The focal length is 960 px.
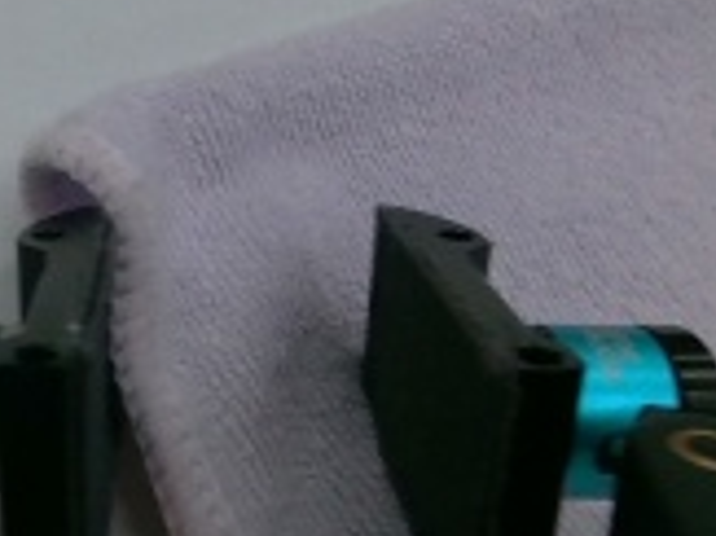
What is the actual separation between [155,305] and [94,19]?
0.060 meters

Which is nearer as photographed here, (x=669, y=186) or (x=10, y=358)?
(x=10, y=358)

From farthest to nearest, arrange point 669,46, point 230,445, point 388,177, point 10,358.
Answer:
point 669,46 → point 388,177 → point 230,445 → point 10,358

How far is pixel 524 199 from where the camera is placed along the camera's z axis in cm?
11.7

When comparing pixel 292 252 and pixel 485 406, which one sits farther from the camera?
pixel 292 252

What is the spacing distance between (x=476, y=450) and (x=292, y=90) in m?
0.050

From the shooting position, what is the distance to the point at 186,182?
10.1 centimetres

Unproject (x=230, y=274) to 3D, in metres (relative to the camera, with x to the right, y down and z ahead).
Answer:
(-0.013, 0.001, 0.098)

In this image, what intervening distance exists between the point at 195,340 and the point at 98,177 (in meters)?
0.019

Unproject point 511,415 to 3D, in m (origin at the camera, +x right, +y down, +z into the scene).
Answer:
(0.011, 0.011, 0.073)

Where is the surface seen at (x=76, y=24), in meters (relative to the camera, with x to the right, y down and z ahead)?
(-0.040, -0.035, 0.132)

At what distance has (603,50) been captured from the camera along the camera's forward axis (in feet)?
0.439

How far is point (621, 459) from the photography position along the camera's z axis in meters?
0.075

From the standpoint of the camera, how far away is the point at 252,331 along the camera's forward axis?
9.6 cm

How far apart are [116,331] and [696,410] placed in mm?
50

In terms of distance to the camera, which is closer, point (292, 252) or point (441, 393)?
point (441, 393)

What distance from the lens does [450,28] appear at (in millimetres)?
123

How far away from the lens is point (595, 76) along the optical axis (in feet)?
0.431

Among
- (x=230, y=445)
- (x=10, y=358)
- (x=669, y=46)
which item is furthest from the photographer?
(x=669, y=46)

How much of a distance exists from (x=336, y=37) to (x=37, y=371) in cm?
6.6

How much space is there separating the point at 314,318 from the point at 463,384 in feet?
0.081

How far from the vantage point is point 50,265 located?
8.1 cm

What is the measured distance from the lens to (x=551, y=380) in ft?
0.241
